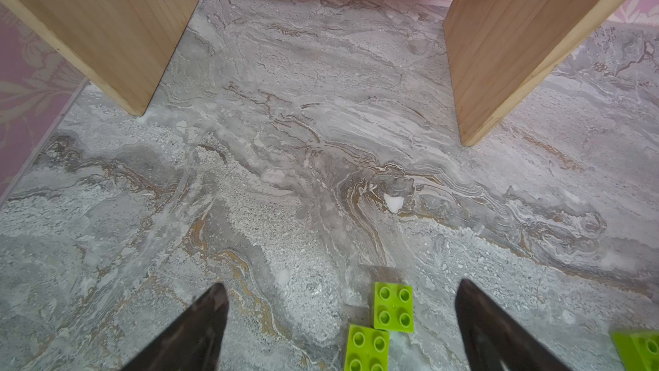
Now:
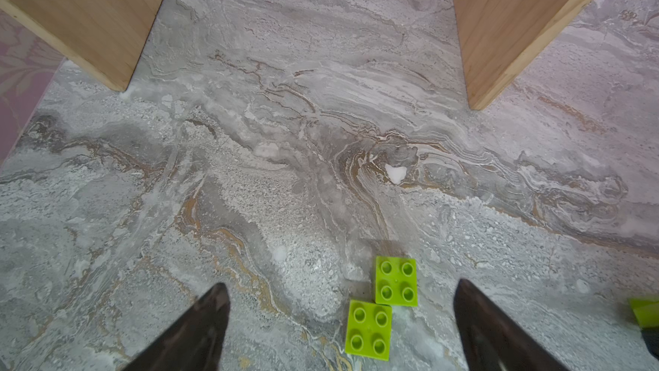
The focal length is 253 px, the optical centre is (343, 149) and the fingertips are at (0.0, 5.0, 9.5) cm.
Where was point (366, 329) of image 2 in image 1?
[365, 353]
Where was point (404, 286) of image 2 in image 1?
[401, 311]
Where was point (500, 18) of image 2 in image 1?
[488, 68]
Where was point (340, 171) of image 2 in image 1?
[342, 199]
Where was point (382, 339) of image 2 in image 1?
[379, 364]
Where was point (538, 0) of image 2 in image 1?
[519, 57]
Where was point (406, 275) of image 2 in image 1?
[403, 301]
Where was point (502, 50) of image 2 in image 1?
[489, 95]
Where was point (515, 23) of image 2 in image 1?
[500, 73]
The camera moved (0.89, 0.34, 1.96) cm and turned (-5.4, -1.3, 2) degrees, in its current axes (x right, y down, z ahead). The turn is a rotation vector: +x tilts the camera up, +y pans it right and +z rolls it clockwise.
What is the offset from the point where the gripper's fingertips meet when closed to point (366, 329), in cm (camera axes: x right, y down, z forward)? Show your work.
Match in image 1: (365, 353)
Lens distortion: small, but non-square pixels can throw off triangulation
Depth ≈ 18.5 cm
Right of the camera ≈ 1.7 cm
Down from the camera ≈ 12.3 cm
From the fingertips = (right, down, depth) - fingertips = (1.7, 12.3, 18.5) - (0.0, 5.0, 9.5) = (1.7, 7.3, 9.0) cm
Is that point where the fingertips would close? no
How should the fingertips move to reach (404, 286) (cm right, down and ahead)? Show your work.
Match in image 1: (401, 311)
Lens distortion: small
Corrected for the turn = (401, 311) rotated by (5.4, 1.3, -2) degrees = (409, 278)
Parallax in y = 278 - 286 = -8 px, too small to triangulate
Depth ≈ 19.6 cm
Right of the camera ≈ 4.8 cm
Down from the camera ≈ 9.9 cm
From the fingertips = (right, down, depth) - fingertips = (4.8, 9.9, 19.6) - (0.0, 5.0, 9.5) = (4.8, 4.9, 10.1) cm
Is that point where the fingertips would close? no
